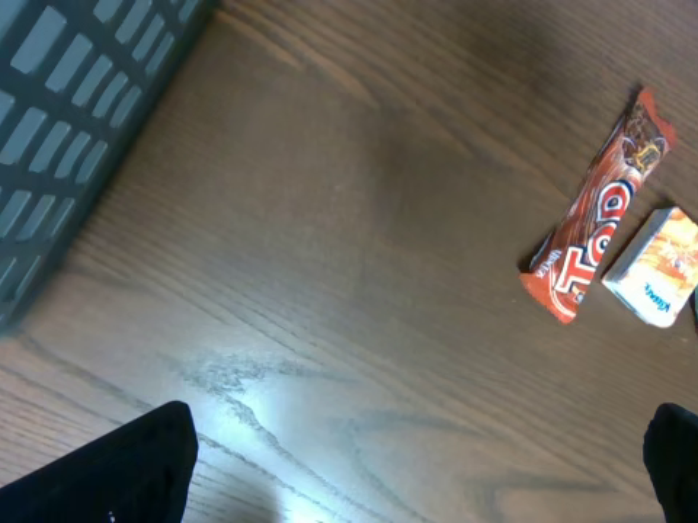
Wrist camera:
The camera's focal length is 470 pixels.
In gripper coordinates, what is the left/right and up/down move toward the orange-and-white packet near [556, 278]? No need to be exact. Right by 10 cm and down by 8 cm
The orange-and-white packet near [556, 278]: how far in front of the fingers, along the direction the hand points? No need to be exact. 22 cm
